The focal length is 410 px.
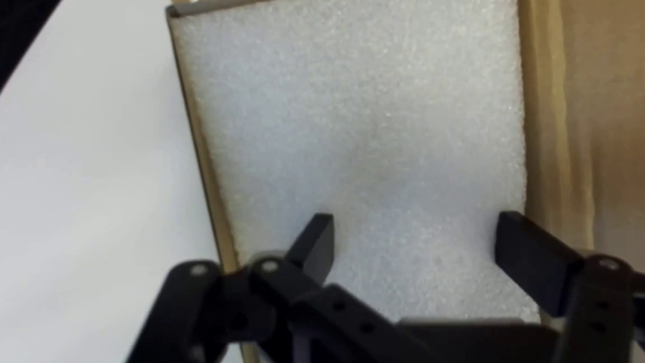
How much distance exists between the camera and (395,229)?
0.171 m

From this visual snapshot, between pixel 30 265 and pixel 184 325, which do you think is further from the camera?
pixel 30 265

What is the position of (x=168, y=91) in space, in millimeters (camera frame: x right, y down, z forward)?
(-64, -37, 173)

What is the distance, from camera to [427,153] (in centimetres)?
16.5

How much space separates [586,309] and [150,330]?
9.7 centimetres

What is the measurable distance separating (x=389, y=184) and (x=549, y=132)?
6.6 cm

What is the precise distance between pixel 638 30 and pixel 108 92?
0.204 metres

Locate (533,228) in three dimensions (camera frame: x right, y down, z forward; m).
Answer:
(0.078, 0.018, 0.150)

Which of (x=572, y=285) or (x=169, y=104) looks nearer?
(x=572, y=285)

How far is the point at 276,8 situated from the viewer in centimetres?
15.9

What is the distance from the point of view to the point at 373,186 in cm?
16.8

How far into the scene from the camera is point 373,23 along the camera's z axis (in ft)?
0.520

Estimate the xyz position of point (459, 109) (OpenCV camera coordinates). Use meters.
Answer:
(0.055, -0.029, 0.162)

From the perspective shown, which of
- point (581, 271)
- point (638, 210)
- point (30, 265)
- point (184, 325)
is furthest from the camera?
point (30, 265)

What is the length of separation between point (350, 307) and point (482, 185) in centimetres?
9.8

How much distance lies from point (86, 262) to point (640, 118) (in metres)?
0.231

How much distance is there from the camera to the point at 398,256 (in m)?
0.172

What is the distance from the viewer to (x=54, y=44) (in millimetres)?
166

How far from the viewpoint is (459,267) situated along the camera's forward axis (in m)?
0.171

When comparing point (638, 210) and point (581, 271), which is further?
point (638, 210)

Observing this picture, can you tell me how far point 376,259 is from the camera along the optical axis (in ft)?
0.568

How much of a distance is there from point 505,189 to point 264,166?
99 millimetres

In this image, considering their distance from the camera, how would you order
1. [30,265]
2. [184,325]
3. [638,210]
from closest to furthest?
[184,325] → [638,210] → [30,265]
